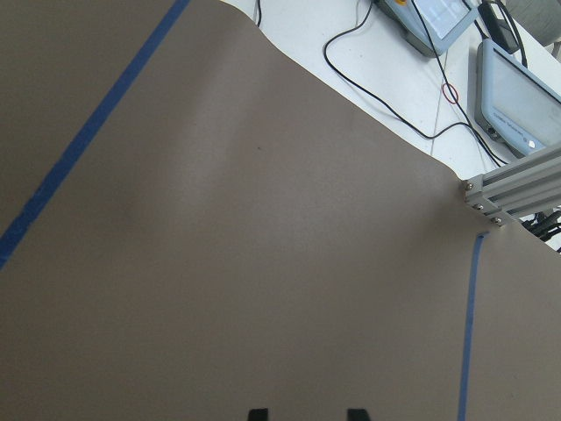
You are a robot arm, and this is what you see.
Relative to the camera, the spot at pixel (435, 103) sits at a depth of 70.3cm.
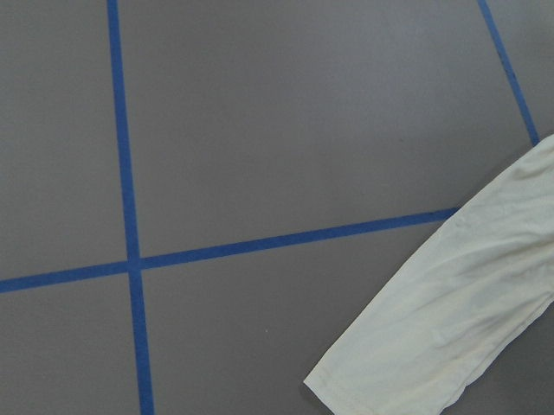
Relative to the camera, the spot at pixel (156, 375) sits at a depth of 31.1cm.
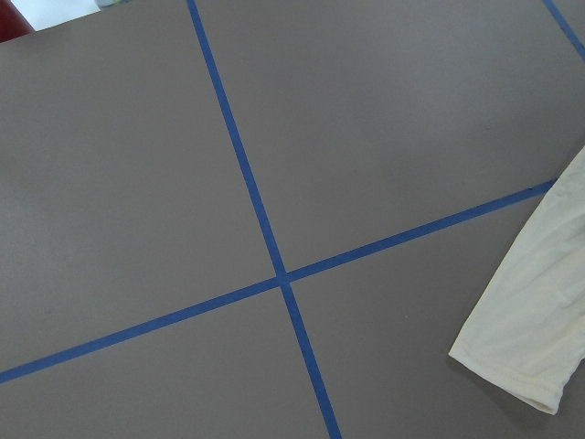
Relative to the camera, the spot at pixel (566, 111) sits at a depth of 45.5cm.
